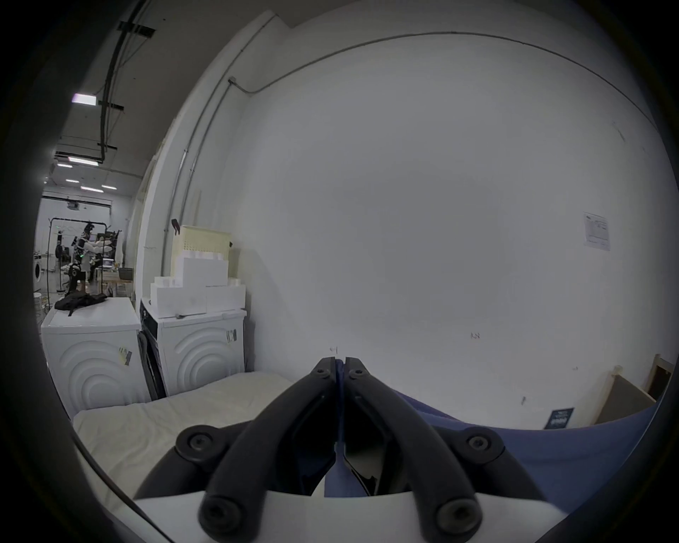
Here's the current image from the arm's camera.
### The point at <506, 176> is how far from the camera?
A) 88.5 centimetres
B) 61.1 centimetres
B) 61.1 centimetres

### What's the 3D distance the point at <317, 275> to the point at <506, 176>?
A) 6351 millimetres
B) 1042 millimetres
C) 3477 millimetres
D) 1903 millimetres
B) 1042 millimetres

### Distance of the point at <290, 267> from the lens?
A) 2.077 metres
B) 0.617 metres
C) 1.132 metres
C) 1.132 metres

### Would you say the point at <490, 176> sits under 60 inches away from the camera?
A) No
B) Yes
B) Yes

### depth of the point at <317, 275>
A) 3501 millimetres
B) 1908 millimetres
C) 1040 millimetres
C) 1040 millimetres

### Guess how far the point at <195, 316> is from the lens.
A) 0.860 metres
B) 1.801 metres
A) 0.860 metres

